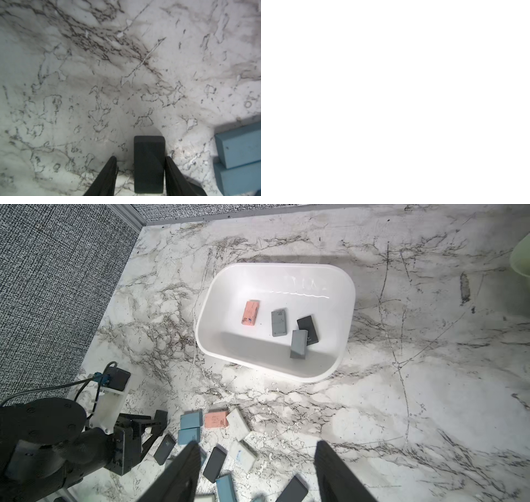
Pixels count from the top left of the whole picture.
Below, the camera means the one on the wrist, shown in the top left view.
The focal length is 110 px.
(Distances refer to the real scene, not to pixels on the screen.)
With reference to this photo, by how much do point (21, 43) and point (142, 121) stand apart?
0.099m

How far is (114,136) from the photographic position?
0.293ft

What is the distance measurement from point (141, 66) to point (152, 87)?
16mm

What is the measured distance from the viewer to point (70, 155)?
0.096 meters

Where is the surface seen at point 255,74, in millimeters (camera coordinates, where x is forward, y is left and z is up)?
(72, -90, 16)

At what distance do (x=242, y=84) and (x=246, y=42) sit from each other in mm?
26

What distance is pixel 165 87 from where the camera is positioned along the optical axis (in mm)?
80

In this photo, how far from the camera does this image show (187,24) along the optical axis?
7.1 centimetres

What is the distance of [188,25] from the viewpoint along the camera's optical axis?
71 millimetres

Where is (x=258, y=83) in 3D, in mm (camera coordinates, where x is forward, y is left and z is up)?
(72, -93, 10)

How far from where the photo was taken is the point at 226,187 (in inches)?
3.15

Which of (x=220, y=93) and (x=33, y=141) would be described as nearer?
(x=220, y=93)

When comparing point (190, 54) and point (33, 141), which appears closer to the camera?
point (190, 54)

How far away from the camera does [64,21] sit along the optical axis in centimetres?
7.7

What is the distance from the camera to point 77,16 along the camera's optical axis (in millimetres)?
76

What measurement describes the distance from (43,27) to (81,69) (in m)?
0.035
